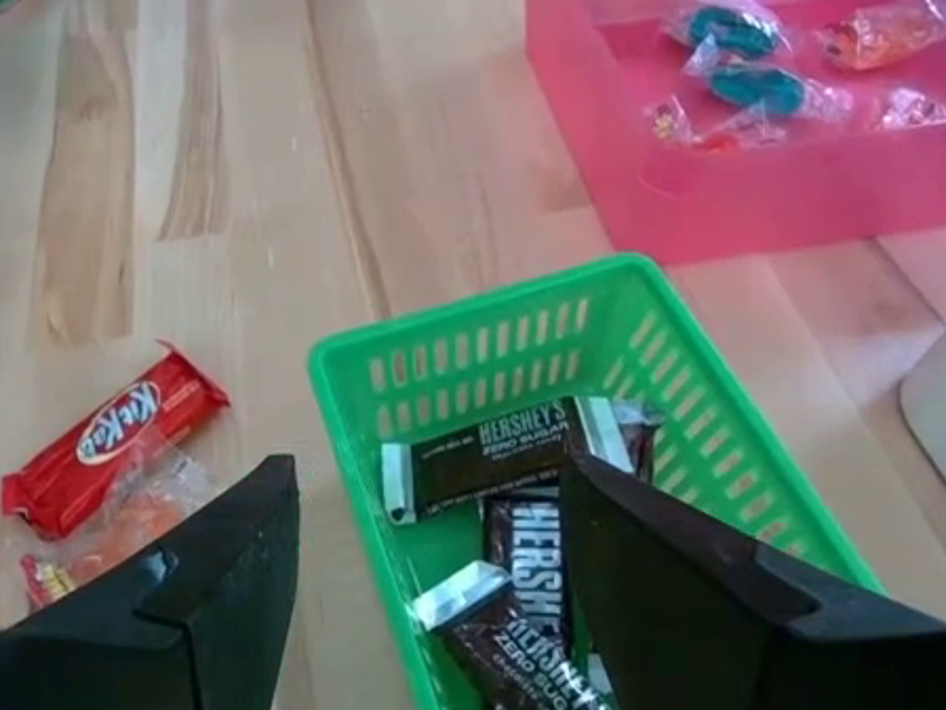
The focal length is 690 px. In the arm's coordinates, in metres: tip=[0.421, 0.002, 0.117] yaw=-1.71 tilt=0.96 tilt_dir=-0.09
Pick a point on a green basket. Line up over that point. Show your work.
Green basket: pixel (588, 329)
Going straight down, the gripper lands at: (442, 643)
Offset right in the picture ≈ 0.053 m
Offset up in the picture ≈ 0.096 m
Picture right, in the arm's axes = (cos(yaw), sin(yaw)) = (cos(-1.71), sin(-1.71)) = (-0.139, -0.990)
Picture up, in the arm's axes = (-sin(yaw), cos(yaw)) = (0.990, -0.139)
Move = offset right · picture right + offset up · picture up = 0.053 · (-0.139, -0.990) + 0.096 · (0.990, -0.139) = (0.088, -0.066) m
New position = tip + move = (0.421, 0.002) + (0.088, -0.066) = (0.509, -0.064) m
Length of the move = √(0.088² + (-0.066)²) = 0.110 m
Lined up already (within 0.02 m)? 0.110 ≥ 0.02, so no
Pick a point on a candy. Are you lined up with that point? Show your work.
Candy: pixel (171, 399)
Going straight down, the gripper lands at: (442, 643)
Offset right in the picture ≈ -0.091 m
Offset up in the picture ≈ 0.083 m
Picture right, in the arm's axes = (cos(yaw), sin(yaw)) = (cos(-1.71), sin(-1.71)) = (-0.139, -0.990)
Picture up, in the arm's axes = (-sin(yaw), cos(yaw)) = (0.990, -0.139)
Move = offset right · picture right + offset up · picture up = -0.091 · (-0.139, -0.990) + 0.083 · (0.990, -0.139) = (0.095, 0.079) m
New position = tip + move = (0.421, 0.002) + (0.095, 0.079) = (0.516, 0.081) m
Length of the move = √(0.095² + 0.079²) = 0.124 m
Lined up (within 0.02 m)? 0.124 ≥ 0.02, so no
